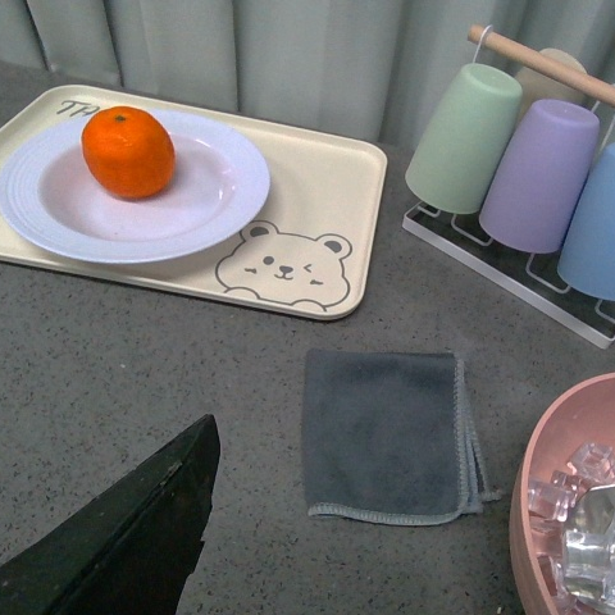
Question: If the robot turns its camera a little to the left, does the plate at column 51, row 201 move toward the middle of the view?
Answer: yes

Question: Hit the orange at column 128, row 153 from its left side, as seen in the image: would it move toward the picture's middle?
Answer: yes

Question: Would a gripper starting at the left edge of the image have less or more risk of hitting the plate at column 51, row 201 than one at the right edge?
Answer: more

